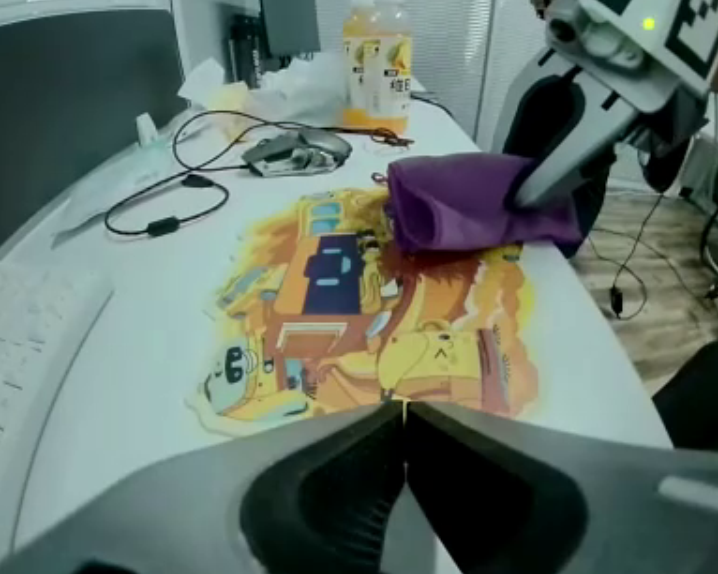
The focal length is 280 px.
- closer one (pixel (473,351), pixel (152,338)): pixel (473,351)
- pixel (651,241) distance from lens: 1349 mm
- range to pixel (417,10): 1227 mm
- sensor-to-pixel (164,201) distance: 272 mm
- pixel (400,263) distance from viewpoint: 180 mm
